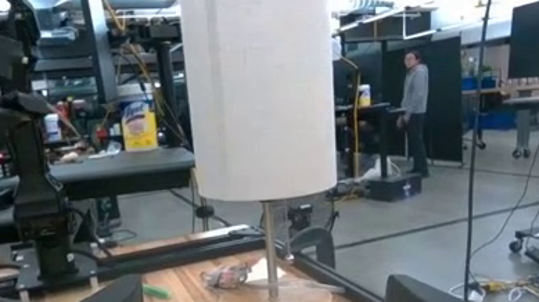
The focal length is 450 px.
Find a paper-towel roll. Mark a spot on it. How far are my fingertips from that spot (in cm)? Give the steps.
Where the fingertips would meet: pixel (267, 294), depth ≈ 10.9 cm
Paper-towel roll: pixel (254, 18), depth ≈ 39.0 cm
Forward = object depth - fingertip depth = 39.0 - 10.9 = 28.1 cm
Right of the fingertips ≈ 1.6 cm
Down from the fingertips ≈ -19.3 cm
Straight-line distance = √(forward² + right² + down²) = √(28.1² + 1.6² + (-19.3)²) = 34.1 cm
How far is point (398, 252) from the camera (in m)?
3.297
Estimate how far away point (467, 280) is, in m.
2.603
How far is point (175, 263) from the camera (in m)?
0.802
